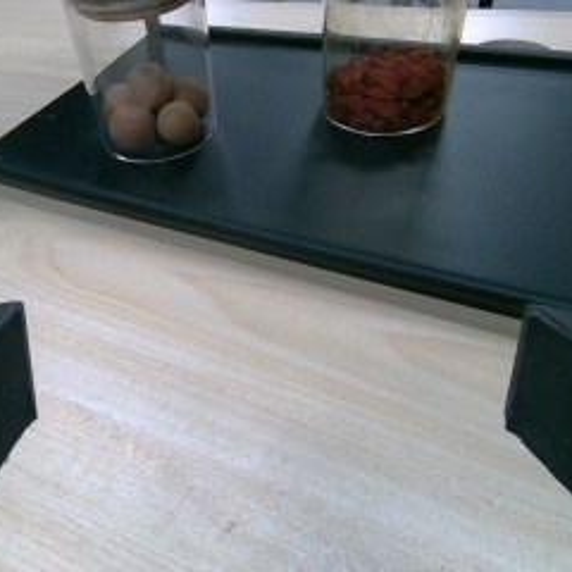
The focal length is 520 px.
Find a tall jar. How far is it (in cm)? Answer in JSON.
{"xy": [139, 39], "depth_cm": 22.2}
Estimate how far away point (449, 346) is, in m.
0.179
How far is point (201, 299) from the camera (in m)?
0.208
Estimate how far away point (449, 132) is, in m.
0.259
